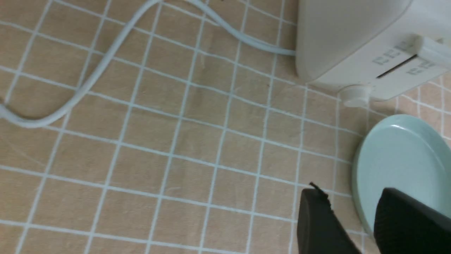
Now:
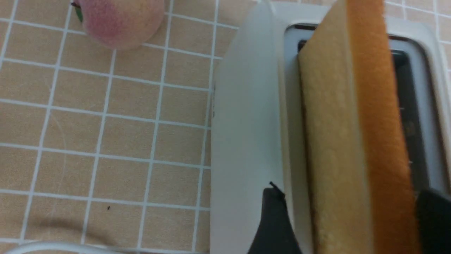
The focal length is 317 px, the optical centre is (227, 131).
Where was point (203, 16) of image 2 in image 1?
out of view
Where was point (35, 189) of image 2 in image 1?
out of view
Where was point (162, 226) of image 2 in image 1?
[258, 23]
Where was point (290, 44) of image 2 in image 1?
out of view
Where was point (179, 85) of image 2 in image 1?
out of view
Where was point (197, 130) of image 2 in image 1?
out of view
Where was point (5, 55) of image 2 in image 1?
out of view
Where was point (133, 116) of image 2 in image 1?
out of view
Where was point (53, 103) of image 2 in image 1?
out of view
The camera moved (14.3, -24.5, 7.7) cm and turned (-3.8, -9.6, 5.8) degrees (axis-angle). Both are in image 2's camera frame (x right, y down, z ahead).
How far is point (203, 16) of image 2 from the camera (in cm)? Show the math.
Same point in image 1: out of view, so can't triangulate
Estimated depth ≈ 34.0 cm
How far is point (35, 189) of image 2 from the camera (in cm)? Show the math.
Same point in image 1: out of view, so can't triangulate
Estimated depth ≈ 26.9 cm
